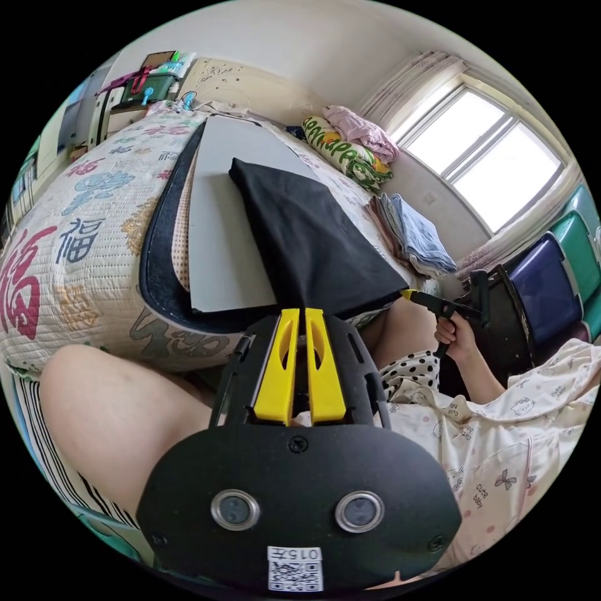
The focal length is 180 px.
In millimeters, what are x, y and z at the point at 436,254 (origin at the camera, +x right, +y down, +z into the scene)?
(803, -315, 846)

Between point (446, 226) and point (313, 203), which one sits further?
point (446, 226)

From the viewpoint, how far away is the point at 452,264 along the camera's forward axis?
0.84 metres

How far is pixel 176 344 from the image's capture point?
1.027 feet

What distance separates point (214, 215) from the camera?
0.33 metres

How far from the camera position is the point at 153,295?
20.4 centimetres

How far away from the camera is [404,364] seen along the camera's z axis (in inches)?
19.88

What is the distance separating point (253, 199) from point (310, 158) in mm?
1346

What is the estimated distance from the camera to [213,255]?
0.28 metres

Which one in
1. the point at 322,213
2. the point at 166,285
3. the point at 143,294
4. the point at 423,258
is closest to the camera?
the point at 143,294

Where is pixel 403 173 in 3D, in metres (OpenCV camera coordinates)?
(1.339, -1.765, 1.681)

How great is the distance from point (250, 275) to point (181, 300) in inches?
4.89

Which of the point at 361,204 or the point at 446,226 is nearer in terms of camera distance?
the point at 361,204

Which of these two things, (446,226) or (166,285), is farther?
(446,226)

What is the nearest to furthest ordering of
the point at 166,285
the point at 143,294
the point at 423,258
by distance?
the point at 143,294
the point at 166,285
the point at 423,258

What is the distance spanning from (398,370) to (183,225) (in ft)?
2.27

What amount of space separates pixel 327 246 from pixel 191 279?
30.6 cm

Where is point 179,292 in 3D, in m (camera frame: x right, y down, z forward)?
(-0.190, -0.023, 0.235)

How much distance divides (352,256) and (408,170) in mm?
2380

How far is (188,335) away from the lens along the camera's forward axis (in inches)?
11.91

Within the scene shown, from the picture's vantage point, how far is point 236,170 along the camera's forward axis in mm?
398

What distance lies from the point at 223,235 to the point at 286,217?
0.16m

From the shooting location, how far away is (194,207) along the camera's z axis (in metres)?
0.31
